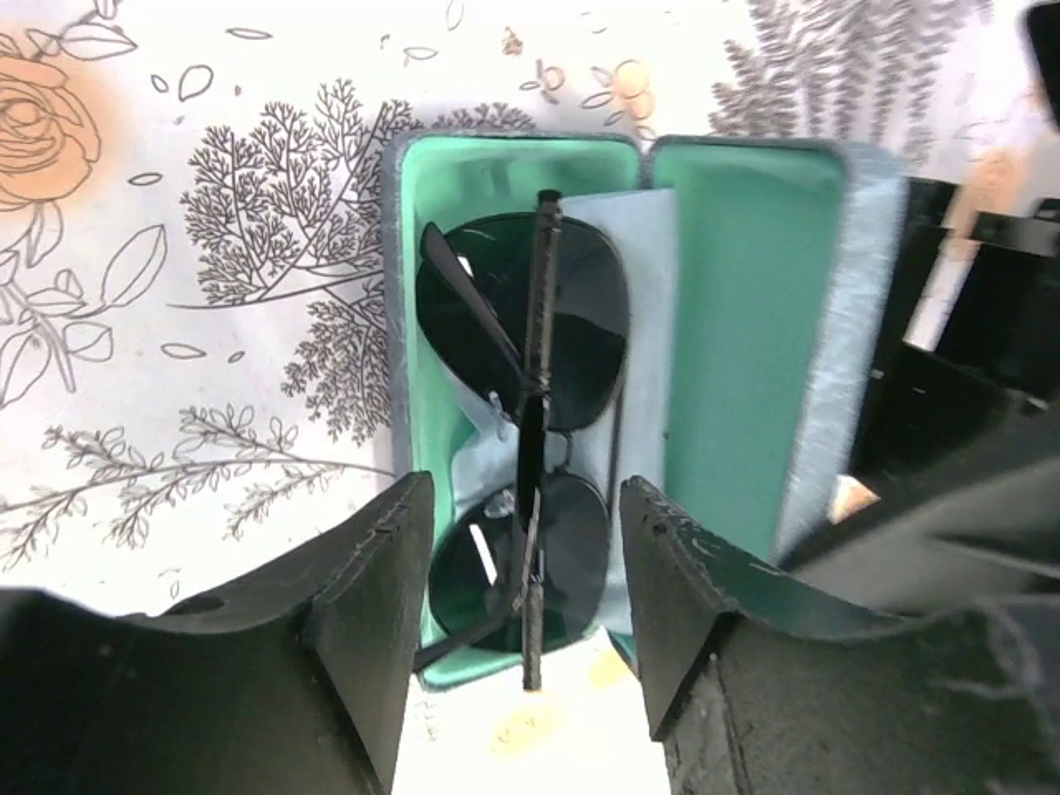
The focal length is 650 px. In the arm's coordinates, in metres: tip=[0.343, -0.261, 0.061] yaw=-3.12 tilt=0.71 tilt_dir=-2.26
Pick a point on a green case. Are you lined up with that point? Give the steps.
Green case: pixel (785, 222)
Going straight down, the gripper lands at: (495, 462)
Gap right in the image ≈ 0.049 m
Gap up in the image ≈ 0.059 m
Image right, in the arm's axes = (cos(yaw), sin(yaw)) = (cos(-3.12), sin(-3.12)) = (-1.000, -0.022)
Image up, in the arm's axes = (-sin(yaw), cos(yaw)) = (0.022, -1.000)
Move = gap right * image right + gap up * image up = 0.049 * (-1.000, -0.022) + 0.059 * (0.022, -1.000) = (-0.048, -0.060) m
Target = tip + move = (0.343, -0.261) + (-0.048, -0.060) = (0.295, -0.321) m
Length of the move = sqrt((-0.048)^2 + (-0.060)^2) = 0.077 m
Lined up (within 0.02 m)? 0.077 >= 0.02, so no
